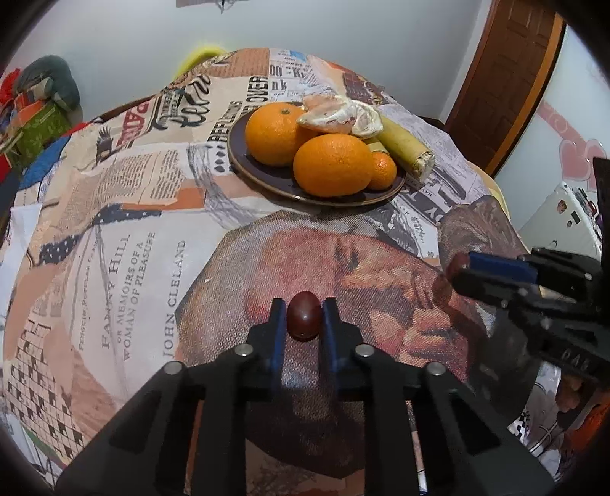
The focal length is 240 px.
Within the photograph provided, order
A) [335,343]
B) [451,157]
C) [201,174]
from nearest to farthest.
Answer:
[335,343]
[201,174]
[451,157]

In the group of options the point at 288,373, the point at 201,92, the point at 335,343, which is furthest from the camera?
the point at 201,92

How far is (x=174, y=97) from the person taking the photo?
30.8 cm

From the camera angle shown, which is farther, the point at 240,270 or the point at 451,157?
the point at 451,157

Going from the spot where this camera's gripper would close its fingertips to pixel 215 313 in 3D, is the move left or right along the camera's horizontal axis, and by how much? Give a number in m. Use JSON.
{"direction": "left", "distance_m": 0.051}

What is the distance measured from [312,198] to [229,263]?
0.081 metres

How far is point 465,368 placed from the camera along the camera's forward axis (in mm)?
112

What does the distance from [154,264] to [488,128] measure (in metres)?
2.340

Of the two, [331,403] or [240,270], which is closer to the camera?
[331,403]

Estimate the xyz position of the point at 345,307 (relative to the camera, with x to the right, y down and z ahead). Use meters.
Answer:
(0.025, 0.037, 0.138)

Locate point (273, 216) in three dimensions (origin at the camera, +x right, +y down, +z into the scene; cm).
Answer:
(-2.4, -2.3, 18.0)

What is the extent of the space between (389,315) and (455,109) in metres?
2.448

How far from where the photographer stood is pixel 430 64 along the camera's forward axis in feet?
4.295

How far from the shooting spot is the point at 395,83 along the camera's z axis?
57.31 inches

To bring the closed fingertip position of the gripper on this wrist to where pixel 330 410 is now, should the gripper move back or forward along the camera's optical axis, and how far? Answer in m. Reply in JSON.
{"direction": "back", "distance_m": 0.034}

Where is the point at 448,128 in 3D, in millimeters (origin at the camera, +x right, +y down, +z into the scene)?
(1425, -1168, 1797)

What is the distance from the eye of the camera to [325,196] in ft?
0.578

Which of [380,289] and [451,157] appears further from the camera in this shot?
[451,157]

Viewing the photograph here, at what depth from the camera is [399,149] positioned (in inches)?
8.22

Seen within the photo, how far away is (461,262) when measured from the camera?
129mm

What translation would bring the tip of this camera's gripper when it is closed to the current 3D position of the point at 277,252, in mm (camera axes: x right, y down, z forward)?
(-19, -31, 27)

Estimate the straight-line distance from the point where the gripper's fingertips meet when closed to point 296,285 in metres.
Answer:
0.017

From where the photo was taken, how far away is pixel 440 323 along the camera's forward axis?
0.134m

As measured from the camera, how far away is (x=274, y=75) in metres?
0.434

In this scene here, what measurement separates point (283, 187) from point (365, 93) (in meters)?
0.420

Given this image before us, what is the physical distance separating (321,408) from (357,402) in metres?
0.019

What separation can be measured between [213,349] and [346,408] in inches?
2.99
